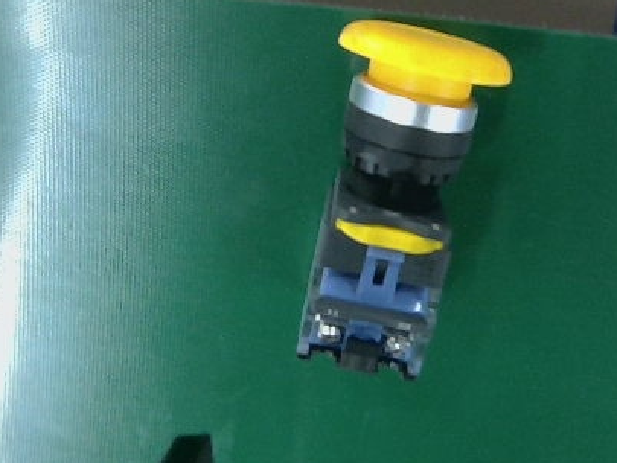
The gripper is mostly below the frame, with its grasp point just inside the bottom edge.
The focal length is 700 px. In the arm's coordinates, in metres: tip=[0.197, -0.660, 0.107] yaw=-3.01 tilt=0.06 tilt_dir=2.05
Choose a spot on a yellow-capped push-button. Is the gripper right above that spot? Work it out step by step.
Yellow-capped push-button: pixel (431, 67)
Going straight down, the gripper lands at: (413, 382)
Error right in the image ≈ 0.002 m
Error up in the image ≈ 0.085 m
Image right, in the arm's axes = (cos(yaw), sin(yaw)) = (cos(-3.01), sin(-3.01)) = (-0.991, -0.131)
Image up, in the arm's axes = (-sin(yaw), cos(yaw)) = (0.131, -0.991)
Move = error right × image right + error up × image up = 0.002 × (-0.991, -0.131) + 0.085 × (0.131, -0.991) = (0.009, -0.084) m
Goal = tip + move = (0.197, -0.660) + (0.009, -0.084) = (0.206, -0.744) m
Length of the move = √(0.009² + (-0.084)²) = 0.084 m
Lined up (within 0.02 m)? 0.084 ≥ 0.02, so no
